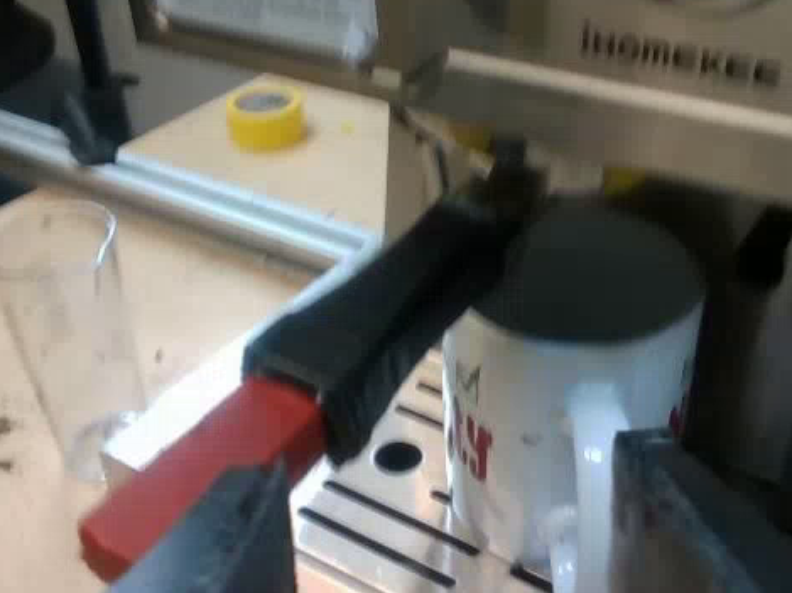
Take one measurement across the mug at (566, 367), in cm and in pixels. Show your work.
Physical size ~ 12.1 cm
Edges: (501, 556), (620, 213)
Size in the image = sqrt((620 - 501)**2 + (556 - 213)**2) = 363 px
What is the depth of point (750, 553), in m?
0.089
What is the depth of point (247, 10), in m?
0.252
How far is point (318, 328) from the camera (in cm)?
22.0
